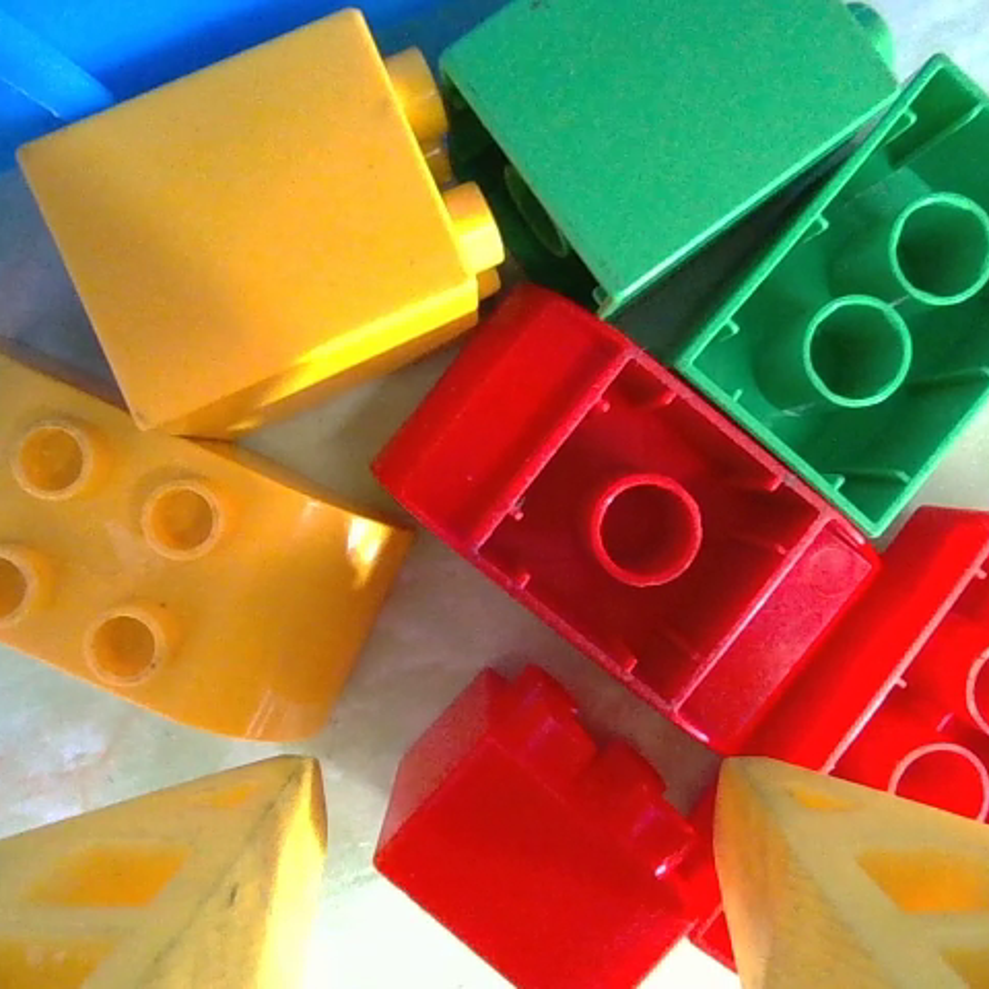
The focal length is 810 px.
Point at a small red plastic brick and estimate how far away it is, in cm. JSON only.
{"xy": [530, 849], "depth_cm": 8.7}
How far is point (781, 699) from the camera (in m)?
0.103
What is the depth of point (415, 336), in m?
0.096
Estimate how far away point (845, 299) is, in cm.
9.4
